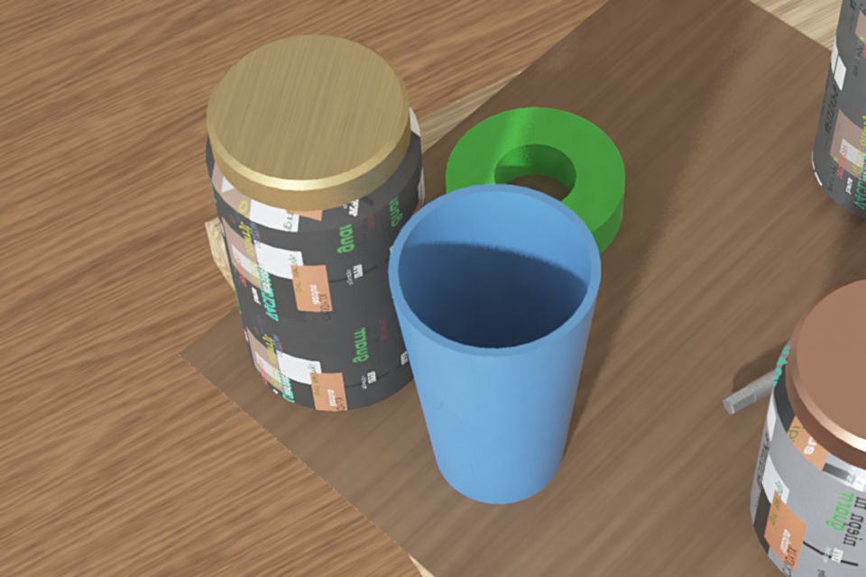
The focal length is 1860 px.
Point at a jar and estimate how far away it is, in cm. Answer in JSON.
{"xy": [317, 214], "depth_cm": 59.1}
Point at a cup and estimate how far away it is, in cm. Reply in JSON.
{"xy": [496, 298], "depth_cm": 64.4}
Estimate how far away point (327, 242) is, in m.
0.597
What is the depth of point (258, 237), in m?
0.602
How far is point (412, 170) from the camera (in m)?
0.604
